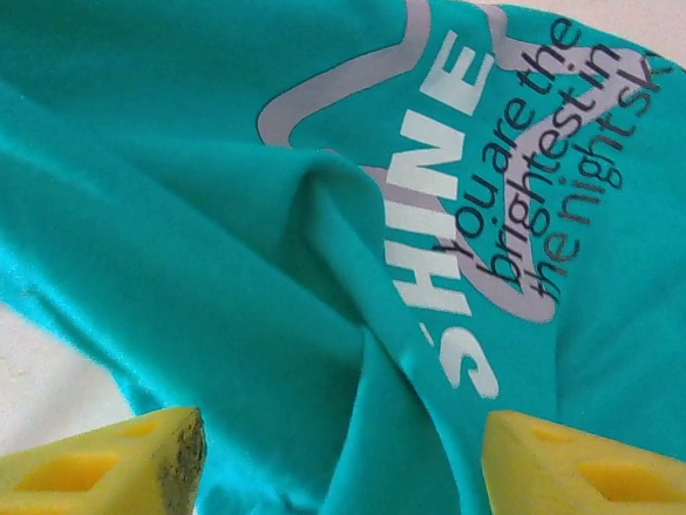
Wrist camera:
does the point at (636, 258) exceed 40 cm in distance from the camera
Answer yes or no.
no
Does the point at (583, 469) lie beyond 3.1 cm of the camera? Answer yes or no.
yes
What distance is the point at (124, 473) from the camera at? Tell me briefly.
About 6.4 cm.
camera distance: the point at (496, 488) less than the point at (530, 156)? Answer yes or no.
yes
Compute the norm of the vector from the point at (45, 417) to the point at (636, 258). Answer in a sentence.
The distance is about 27.6 cm.
